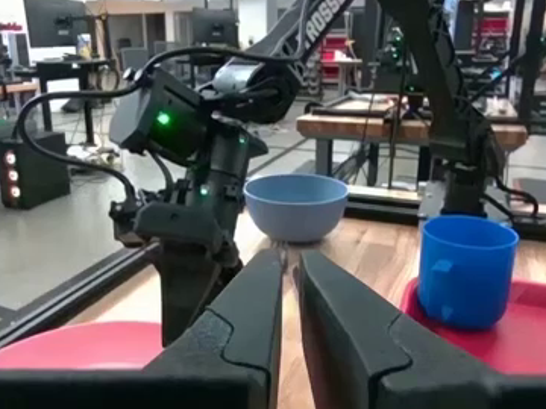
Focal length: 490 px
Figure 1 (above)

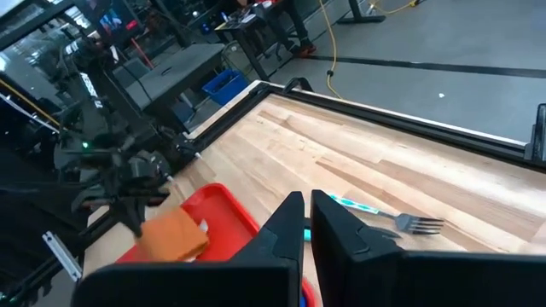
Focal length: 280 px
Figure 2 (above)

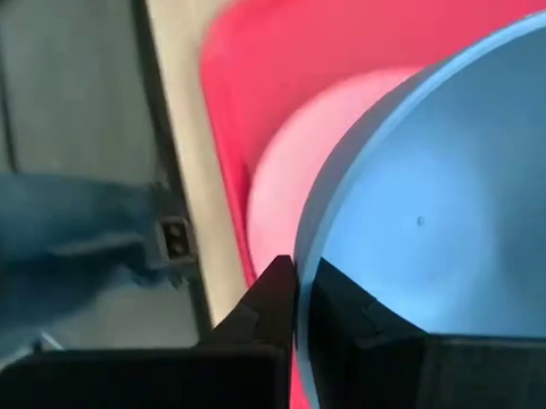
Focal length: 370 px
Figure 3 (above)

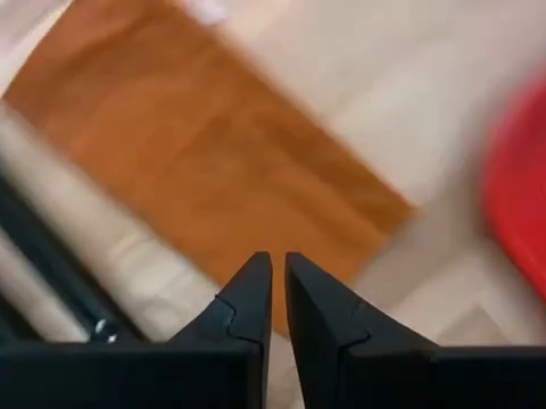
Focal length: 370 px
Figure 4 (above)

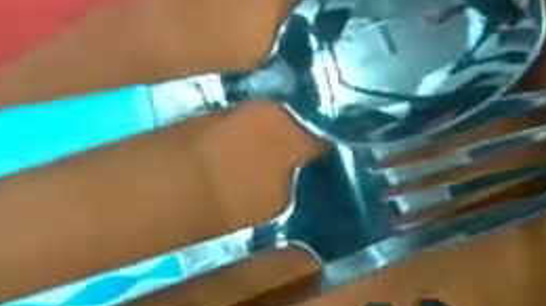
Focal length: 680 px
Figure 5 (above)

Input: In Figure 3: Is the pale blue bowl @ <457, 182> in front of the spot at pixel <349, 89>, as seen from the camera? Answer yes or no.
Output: yes
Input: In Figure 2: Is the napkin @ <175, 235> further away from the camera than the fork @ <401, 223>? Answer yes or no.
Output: yes
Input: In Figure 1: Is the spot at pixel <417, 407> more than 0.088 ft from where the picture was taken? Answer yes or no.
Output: yes
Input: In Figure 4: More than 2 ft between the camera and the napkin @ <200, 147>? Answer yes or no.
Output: no
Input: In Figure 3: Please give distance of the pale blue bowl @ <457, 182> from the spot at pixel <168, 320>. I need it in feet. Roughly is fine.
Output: Around 1 ft.
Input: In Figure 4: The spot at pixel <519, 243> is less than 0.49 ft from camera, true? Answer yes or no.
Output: no
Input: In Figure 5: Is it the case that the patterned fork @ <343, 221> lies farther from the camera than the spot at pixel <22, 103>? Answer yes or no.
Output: no
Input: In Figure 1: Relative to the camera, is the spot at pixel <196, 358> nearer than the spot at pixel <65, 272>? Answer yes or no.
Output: yes
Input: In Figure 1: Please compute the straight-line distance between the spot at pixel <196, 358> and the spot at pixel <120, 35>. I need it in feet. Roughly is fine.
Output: Around 18 ft.
